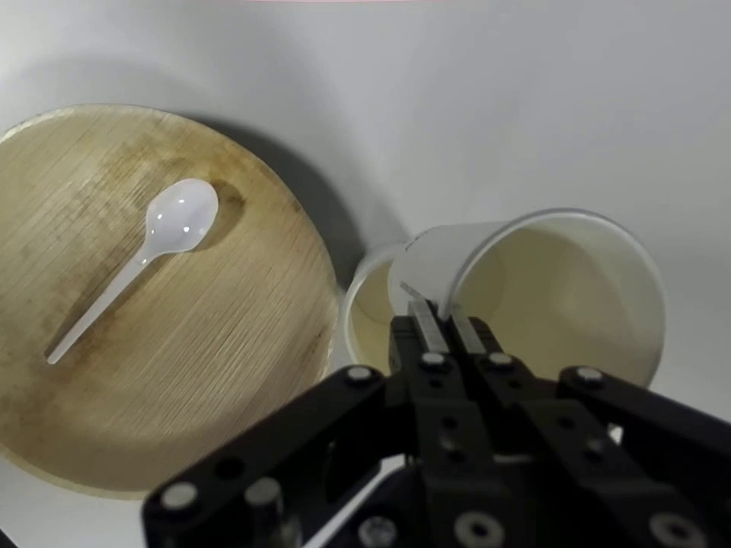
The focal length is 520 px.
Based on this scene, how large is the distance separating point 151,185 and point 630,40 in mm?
312

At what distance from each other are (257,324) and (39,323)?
0.142 metres

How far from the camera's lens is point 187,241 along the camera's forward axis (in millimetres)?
318

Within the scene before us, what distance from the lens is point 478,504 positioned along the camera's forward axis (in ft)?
0.250

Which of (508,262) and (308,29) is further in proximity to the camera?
(308,29)

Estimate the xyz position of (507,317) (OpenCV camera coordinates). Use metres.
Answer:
(0.067, 0.020, 0.252)

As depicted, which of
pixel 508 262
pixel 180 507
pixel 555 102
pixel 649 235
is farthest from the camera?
pixel 649 235

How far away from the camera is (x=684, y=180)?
358 millimetres

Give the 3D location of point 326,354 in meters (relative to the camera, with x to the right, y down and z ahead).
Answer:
(-0.026, 0.052, 0.334)

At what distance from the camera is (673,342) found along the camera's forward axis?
1.256 ft

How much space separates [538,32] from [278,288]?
0.228 metres

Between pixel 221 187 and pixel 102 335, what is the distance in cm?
12.9

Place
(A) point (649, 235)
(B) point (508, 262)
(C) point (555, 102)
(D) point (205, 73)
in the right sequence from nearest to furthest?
(B) point (508, 262) < (D) point (205, 73) < (C) point (555, 102) < (A) point (649, 235)

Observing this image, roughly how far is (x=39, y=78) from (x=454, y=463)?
1.110ft

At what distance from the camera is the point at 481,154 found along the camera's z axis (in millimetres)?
341

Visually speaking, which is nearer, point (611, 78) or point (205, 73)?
point (205, 73)

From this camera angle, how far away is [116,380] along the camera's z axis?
0.344 meters

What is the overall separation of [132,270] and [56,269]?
0.171 feet

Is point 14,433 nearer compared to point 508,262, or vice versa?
point 508,262

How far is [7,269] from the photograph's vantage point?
32.0cm

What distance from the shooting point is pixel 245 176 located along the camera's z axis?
305 mm

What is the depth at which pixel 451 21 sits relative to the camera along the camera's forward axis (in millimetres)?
321

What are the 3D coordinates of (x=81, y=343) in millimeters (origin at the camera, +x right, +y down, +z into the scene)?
(-189, 47, 336)
